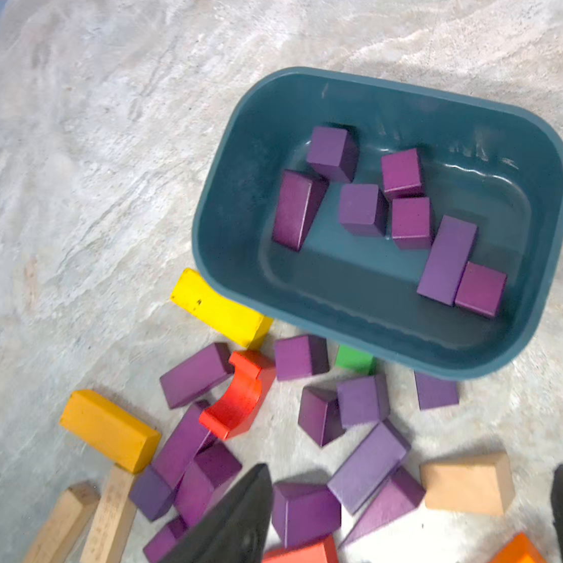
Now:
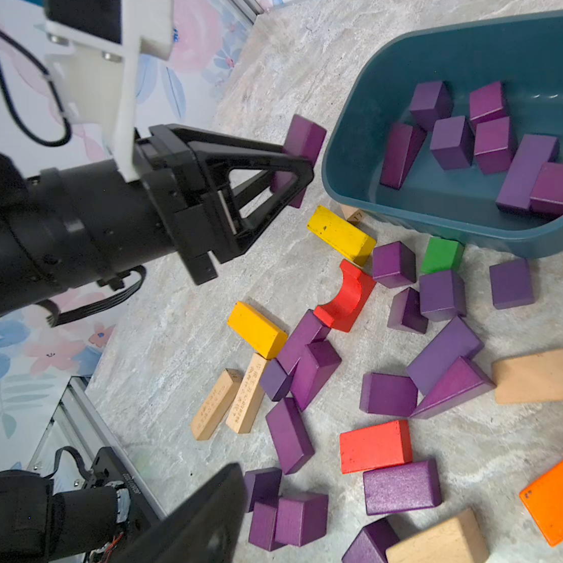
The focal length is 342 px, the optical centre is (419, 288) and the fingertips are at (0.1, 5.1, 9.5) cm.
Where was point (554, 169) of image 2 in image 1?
[478, 272]
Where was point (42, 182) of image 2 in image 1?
out of view
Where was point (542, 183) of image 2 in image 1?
[466, 286]
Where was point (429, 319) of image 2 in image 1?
[350, 423]
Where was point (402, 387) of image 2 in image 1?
[323, 502]
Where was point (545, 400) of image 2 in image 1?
[475, 511]
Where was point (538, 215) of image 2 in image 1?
[460, 308]
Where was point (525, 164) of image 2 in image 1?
[446, 255]
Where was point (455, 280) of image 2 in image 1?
[377, 382]
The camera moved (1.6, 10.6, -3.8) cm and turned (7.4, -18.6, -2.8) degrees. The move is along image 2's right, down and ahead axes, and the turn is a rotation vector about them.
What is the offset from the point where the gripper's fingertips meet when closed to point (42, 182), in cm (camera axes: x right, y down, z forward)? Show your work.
In image 1: out of view, so can't triangulate
Depth ≈ 18.3 cm
Right of the camera ≈ -20.3 cm
Down from the camera ≈ -5.4 cm
From the fingertips = (right, down, depth) − fingertips = (-20.3, -5.4, 18.3) − (0.1, 5.1, 9.5) = (-20.4, -10.5, 8.8) cm
Between the fingers? no
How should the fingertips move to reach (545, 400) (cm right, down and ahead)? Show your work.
In image 1: (475, 511)
Lens distortion: small
Without the rotation = (475, 511) rotated by (-7.4, 18.6, 2.8) degrees = (599, 619)
Parallax in y = 619 − 400 = 219 px
Pixels from centre = 619 − 288 = 331 px
Depth = (focal length × move down − pixels from centre × move ahead) / parallax = (342 × 10.6 − 331 × (-3.8)) / 219 = (3625.2 − (-1257.8)) / 219 = 4883 / 219 = 22.3 cm
Right of the camera ≈ 8.2 cm
Down from the camera ≈ 6.8 cm
From the fingertips = (right, down, depth) − fingertips = (8.2, 6.8, 22.3) − (0.1, 5.1, 9.5) = (8.1, 1.7, 12.8) cm
Between the fingers? no
